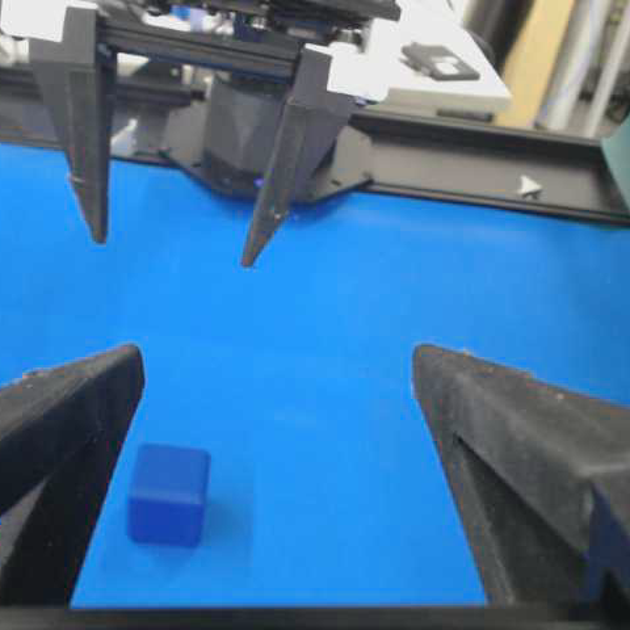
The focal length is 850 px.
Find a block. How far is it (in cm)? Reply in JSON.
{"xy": [167, 494], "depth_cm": 42.6}
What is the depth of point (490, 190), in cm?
84.5
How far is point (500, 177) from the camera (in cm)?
87.1
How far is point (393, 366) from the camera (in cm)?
62.0
